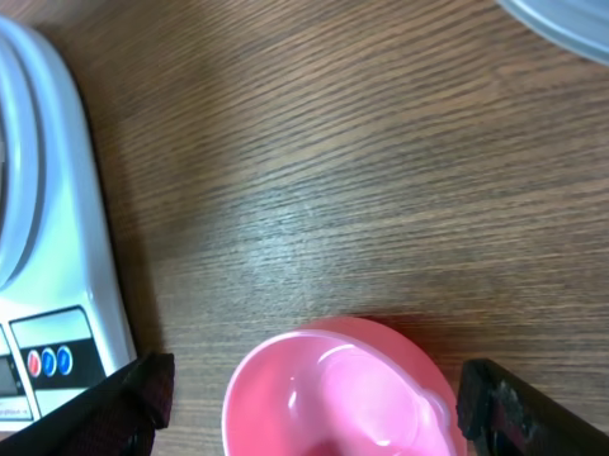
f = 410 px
Of the two candidates, the pink scoop and the small white scale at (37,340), the one nearest the TCP is the pink scoop.
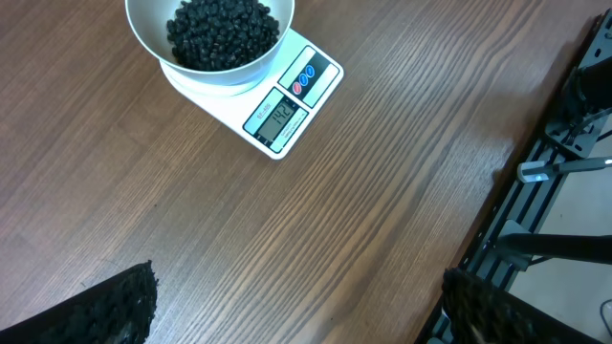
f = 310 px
Of the two candidates, the bowl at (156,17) and the scale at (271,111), the one nearest the TCP is the scale.
